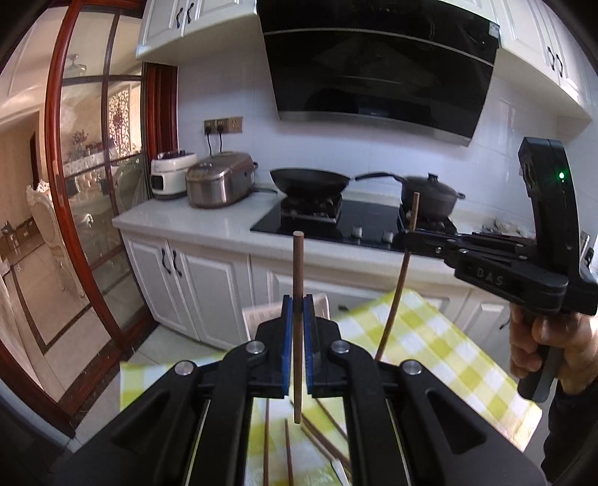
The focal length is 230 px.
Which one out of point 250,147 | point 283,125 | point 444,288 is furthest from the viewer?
point 250,147

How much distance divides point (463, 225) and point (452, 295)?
461 millimetres

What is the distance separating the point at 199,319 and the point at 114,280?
2.110 ft

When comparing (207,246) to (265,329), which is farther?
(207,246)

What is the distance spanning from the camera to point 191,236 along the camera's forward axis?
74.4cm

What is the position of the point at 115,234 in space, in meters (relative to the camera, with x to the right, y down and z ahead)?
(-1.070, -0.065, 1.035)

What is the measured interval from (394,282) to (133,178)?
58.13 inches

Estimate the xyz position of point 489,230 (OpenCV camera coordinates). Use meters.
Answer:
(0.889, -0.074, 0.796)

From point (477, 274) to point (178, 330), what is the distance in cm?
142.2

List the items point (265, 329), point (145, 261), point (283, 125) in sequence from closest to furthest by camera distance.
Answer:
1. point (265, 329)
2. point (145, 261)
3. point (283, 125)

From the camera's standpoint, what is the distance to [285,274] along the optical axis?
737 millimetres

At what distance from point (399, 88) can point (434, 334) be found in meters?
0.864

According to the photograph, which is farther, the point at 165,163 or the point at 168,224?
the point at 165,163

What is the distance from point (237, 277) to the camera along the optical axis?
0.805 m

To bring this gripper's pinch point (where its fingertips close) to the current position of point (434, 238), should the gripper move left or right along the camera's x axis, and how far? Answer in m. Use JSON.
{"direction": "right", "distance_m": 0.115}

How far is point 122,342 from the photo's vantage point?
105.1 cm

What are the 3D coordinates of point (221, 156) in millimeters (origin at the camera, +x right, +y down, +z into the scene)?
(-349, -407, 947)

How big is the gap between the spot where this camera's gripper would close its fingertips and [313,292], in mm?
626

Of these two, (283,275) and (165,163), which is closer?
(283,275)

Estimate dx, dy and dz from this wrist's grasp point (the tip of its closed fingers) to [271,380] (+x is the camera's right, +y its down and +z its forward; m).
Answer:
(-0.008, 0.008, -0.065)

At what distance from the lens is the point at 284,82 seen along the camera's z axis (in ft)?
2.568

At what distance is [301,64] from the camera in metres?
0.696

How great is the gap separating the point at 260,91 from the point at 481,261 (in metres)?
1.234

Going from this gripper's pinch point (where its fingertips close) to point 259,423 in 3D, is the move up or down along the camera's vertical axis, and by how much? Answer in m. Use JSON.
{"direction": "down", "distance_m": 0.272}

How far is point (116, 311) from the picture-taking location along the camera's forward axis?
1.080 meters

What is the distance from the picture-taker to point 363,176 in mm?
866

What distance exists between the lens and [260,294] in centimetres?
81.1
